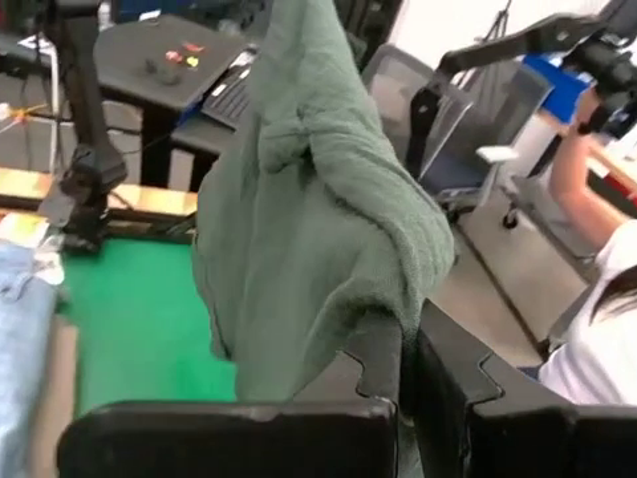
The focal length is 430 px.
Input: What's the 3D distance point (97, 140) to point (120, 79)?
Output: approx. 39.7 centimeters
Input: Checking: how far is point (173, 75) from my camera right now?
Output: approx. 113.9 centimeters
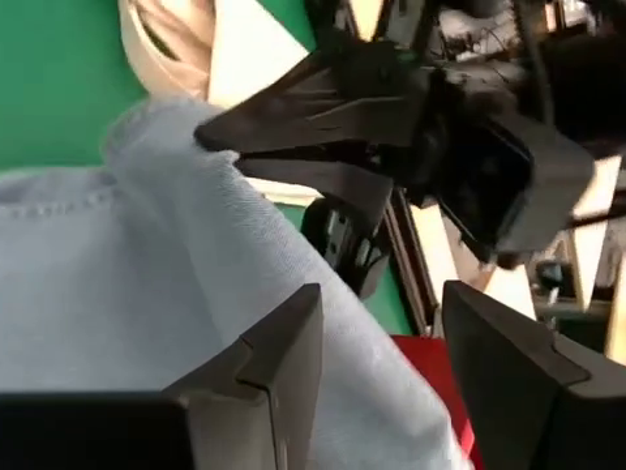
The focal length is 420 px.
Input: What's the 3D distance point (33, 323) to point (137, 75)?
Output: approx. 20.6 centimeters
Input: Checking: how far is point (275, 270) from my camera right now?
Output: approx. 17.0 centimeters
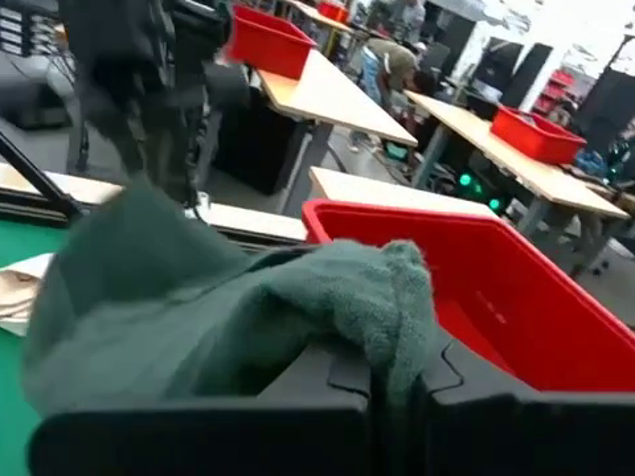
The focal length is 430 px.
Input: What's the 3D distance point (224, 90) to the garment @ (402, 298)?
Output: approx. 31.3 centimeters
Input: Checking: how far is point (437, 381) from my camera right now?
Output: approx. 6.1 centimeters
